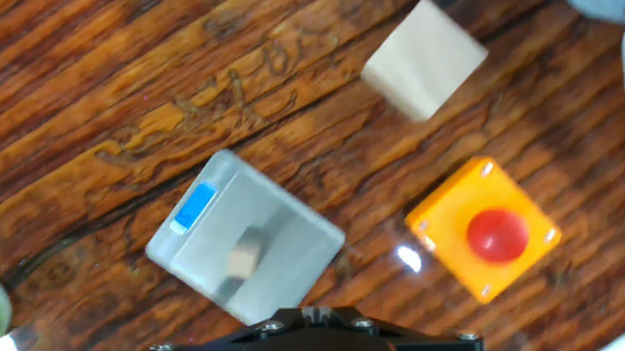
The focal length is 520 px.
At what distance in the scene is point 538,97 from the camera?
415 mm

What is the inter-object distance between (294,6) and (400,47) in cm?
10.6

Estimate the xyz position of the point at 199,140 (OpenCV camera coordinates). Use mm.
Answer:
(-91, -29, 421)

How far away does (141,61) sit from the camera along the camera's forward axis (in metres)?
0.418

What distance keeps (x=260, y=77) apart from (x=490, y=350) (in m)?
0.294

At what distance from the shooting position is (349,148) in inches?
16.52

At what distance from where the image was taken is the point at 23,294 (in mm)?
429

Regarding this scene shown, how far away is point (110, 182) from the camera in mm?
423

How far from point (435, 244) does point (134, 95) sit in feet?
0.859

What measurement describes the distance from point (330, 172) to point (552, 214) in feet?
0.605

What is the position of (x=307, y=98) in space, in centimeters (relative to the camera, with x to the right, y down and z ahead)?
(-0.4, -6.2, 41.8)

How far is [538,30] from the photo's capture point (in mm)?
413

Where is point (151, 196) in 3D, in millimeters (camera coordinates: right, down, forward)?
(-131, 17, 423)

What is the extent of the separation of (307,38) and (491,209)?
19.5 cm

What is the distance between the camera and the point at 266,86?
418 millimetres

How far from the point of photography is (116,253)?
0.426 metres

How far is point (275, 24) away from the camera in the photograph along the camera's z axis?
0.416m

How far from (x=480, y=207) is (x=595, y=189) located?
5.12 inches
